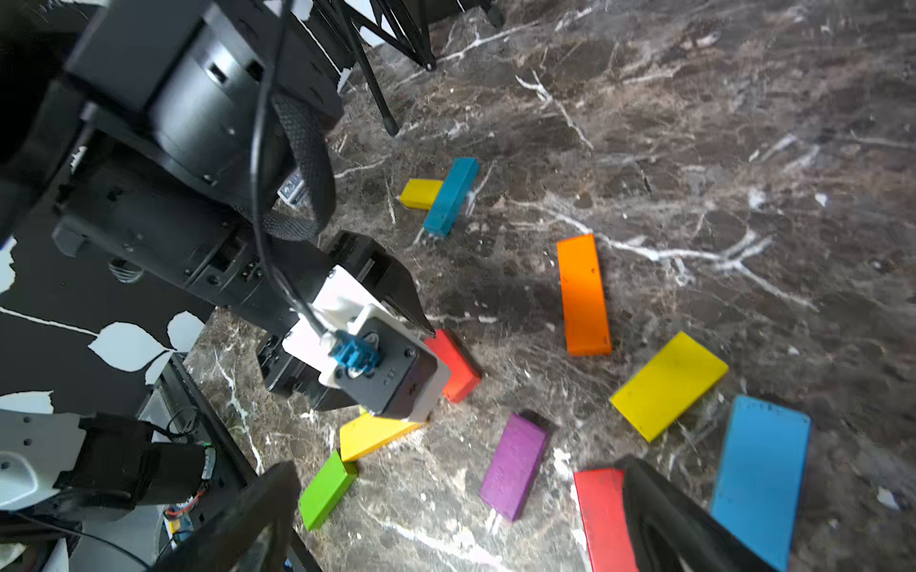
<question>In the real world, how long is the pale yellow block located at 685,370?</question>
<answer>60 mm</answer>
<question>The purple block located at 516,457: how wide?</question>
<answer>29 mm</answer>
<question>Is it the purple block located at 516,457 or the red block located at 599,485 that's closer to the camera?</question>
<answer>the red block</answer>
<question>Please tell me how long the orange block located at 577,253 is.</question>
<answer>90 mm</answer>
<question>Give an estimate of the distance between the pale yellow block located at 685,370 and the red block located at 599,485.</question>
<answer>82 mm</answer>
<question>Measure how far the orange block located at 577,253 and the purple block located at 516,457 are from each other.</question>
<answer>151 mm</answer>
